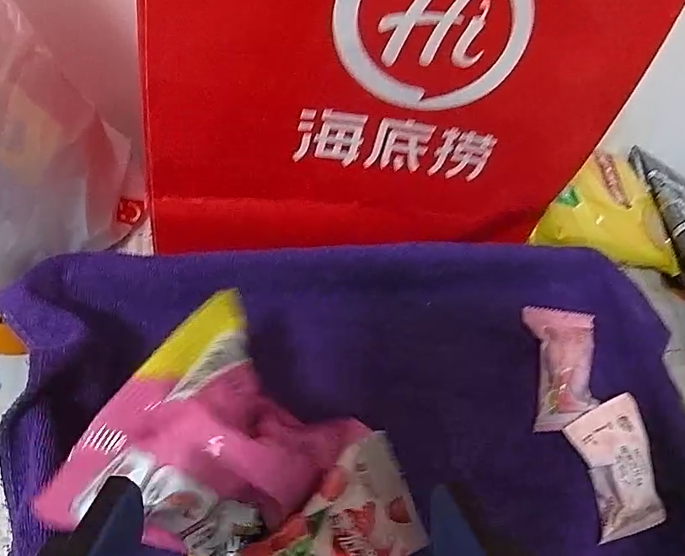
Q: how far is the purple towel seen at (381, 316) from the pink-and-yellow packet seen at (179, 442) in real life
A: 15.0 centimetres.
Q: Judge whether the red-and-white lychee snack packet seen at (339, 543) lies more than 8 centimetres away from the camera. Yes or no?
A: Yes.
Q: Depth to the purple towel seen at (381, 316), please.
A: 27.5 centimetres.
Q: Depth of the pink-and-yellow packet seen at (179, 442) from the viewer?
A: 14.4 centimetres.
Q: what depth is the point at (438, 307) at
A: 28.7 centimetres.
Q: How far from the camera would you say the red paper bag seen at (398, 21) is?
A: 18.6 centimetres.
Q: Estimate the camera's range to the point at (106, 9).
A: 24.3 centimetres.
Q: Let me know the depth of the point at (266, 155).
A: 22.8 centimetres.
